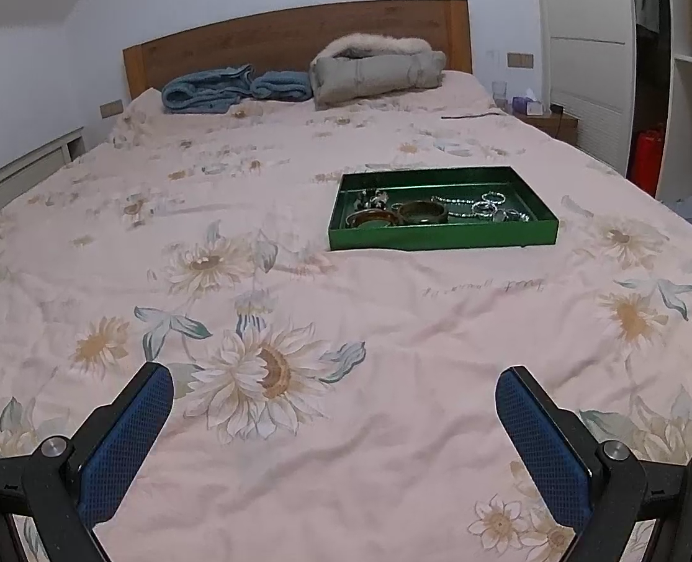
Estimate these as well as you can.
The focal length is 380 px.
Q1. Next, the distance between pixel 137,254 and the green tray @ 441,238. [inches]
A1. Roughly 17.2 in.

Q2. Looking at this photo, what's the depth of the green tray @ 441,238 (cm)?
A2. Its depth is about 45.6 cm.

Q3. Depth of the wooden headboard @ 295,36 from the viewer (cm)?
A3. 159.7 cm.

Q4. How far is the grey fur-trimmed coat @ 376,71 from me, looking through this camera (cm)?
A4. Close to 130.5 cm.

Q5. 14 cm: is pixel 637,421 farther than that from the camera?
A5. Yes

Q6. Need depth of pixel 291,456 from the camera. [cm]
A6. Roughly 25.1 cm.

